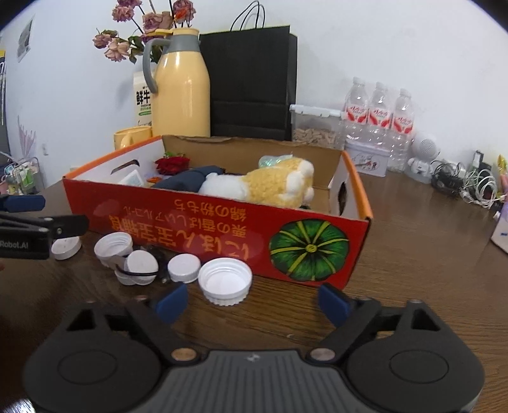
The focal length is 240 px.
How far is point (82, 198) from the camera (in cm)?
21.5
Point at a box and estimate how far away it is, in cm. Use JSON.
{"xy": [323, 244], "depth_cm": 16.5}
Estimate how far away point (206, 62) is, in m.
0.500
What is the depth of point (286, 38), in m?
0.397
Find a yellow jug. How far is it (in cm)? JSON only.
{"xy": [178, 85], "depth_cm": 41.1}
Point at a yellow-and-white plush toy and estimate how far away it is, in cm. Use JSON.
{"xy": [284, 184], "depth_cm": 20.6}
